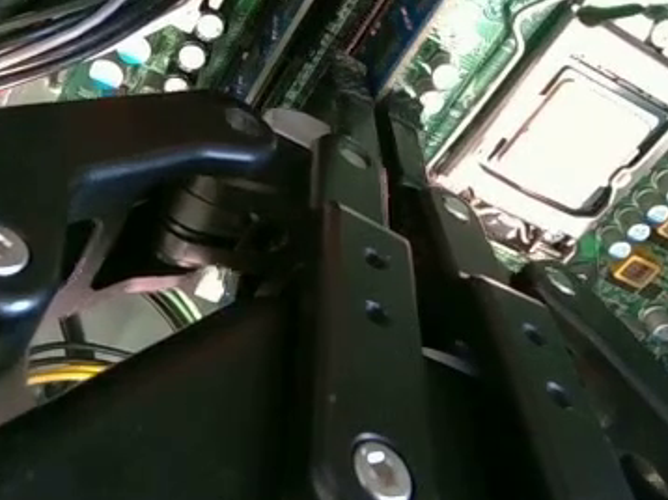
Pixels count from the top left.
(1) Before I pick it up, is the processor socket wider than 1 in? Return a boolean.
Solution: True
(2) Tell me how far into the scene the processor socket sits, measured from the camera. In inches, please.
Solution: 7.2
